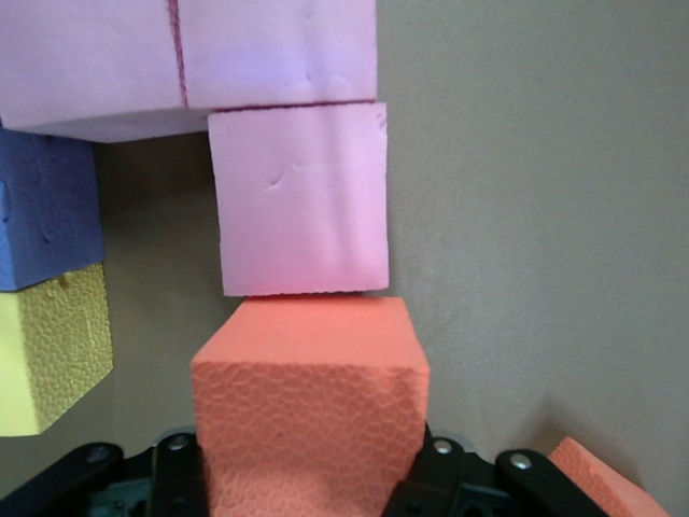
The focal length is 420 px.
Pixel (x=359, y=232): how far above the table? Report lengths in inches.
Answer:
about 2.4 inches
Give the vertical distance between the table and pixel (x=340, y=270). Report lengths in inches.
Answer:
about 2.4 inches
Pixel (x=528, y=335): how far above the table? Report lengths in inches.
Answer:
about 0.0 inches
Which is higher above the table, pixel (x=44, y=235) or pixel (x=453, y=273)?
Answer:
pixel (x=44, y=235)
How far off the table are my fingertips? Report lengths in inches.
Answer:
about 2.1 inches
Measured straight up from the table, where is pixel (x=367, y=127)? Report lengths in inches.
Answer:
about 2.4 inches
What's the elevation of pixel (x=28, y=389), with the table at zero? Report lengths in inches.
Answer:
about 2.3 inches
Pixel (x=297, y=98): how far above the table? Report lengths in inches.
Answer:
about 2.4 inches
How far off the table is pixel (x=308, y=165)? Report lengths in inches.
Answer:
about 2.4 inches
